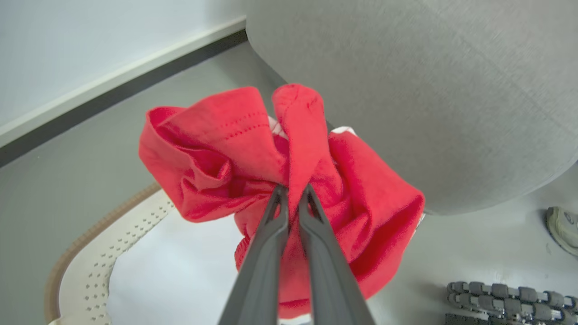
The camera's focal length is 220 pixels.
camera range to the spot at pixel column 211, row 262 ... 33.7 centimeters
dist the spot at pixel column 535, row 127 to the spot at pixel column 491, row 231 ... 41.6 centimeters
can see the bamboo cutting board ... no
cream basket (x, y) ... column 90, row 253
